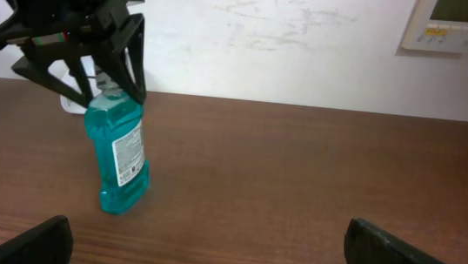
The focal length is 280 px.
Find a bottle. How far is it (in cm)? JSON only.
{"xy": [114, 111], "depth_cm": 26.0}
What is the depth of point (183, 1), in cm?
54.4
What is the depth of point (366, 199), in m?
0.37
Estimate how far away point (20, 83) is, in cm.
63.0
